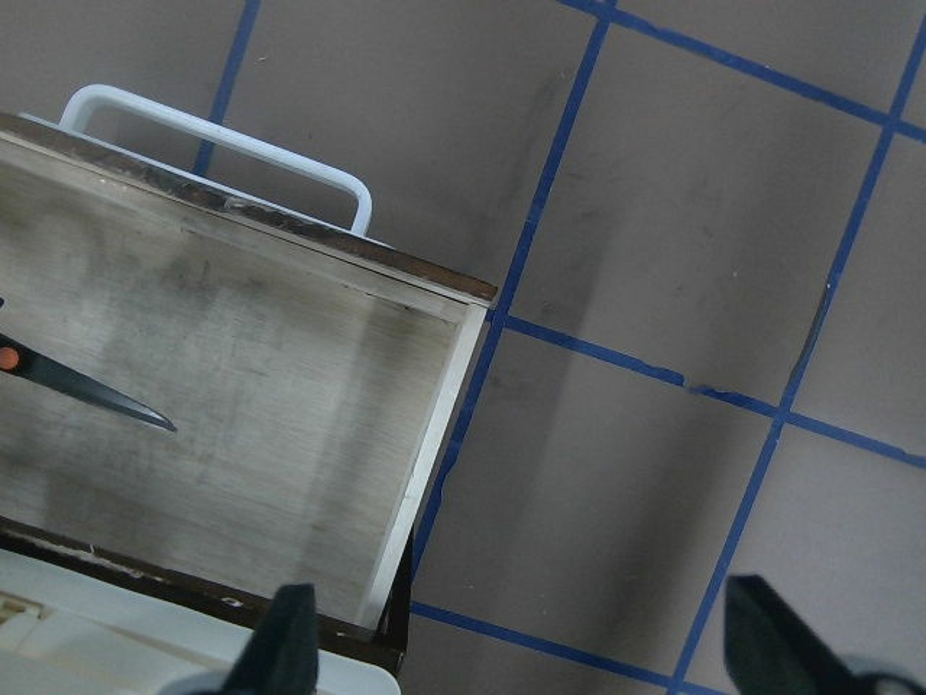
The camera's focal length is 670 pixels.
Operator question: is the white bar handle on the right of the gripper? (Y/N) N
to point at the scissors located at (20, 361) how must the gripper move in left right and up down
[millimetres] The move is 208 millimeters to the left and 39 millimeters up.
How much approach distance remains between the fingertips and the scissors located at (20, 361), in millimetres? Close to 135 millimeters.
